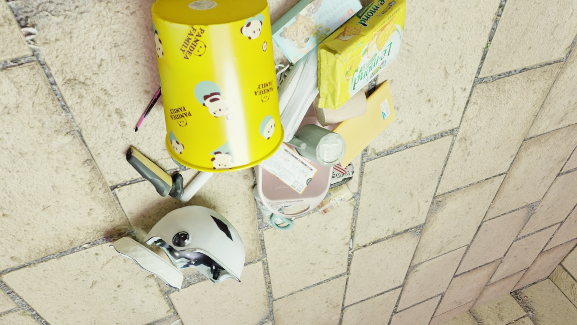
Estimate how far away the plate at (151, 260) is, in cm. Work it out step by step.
Edges: (116, 240), (182, 282)
True span across the line of sight: about 19.8 cm
Apparent span = sqrt((182 - 116)^2 + (282 - 240)^2) = 78 px
Focal length: about 410 px
Depth = focal length * true span / apparent span = 410 * 19.8 / 78 = 104.1 cm
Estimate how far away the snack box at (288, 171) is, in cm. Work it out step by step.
Edges: (261, 161), (303, 191)
True span across the line of sight: about 12.1 cm
Apparent span = sqrt((303 - 261)^2 + (191 - 161)^2) = 52 px
Depth = focal length * true span / apparent span = 410 * 12.1 / 52 = 95.4 cm
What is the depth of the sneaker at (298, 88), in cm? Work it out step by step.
Edges: (316, 46), (284, 141)
True span across the line of sight: about 21.7 cm
Apparent span = sqrt((316 - 284)^2 + (141 - 46)^2) = 100 px
Depth = focal length * true span / apparent span = 410 * 21.7 / 100 = 89.0 cm
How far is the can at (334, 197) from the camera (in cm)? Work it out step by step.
Edges: (316, 209), (349, 189)
True span across the line of sight: about 11.5 cm
Apparent span = sqrt((349 - 316)^2 + (209 - 189)^2) = 39 px
Depth = focal length * true span / apparent span = 410 * 11.5 / 39 = 120.9 cm
